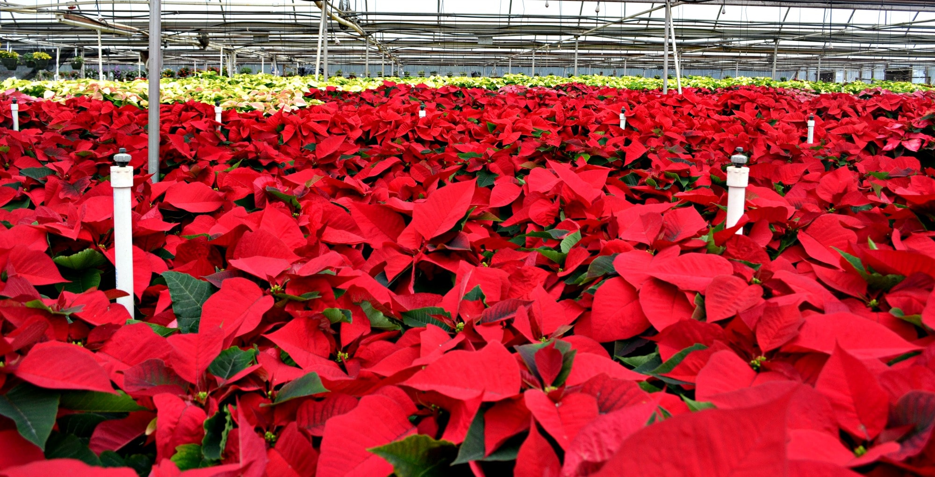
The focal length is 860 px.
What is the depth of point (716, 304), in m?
1.094
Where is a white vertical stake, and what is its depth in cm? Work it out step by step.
Location: (123, 224)
Edge pixels: (121, 148), (131, 314)
Apparent size = sqrt((131 - 121)^2 + (314 - 148)^2) = 166 px
True size ≈ 27.0 cm
Distance from the camera = focal length * true size / apparent size = 860 * 27.0 / 166 = 139.9 cm
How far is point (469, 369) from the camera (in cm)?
94.3
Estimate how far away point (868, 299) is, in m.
1.146
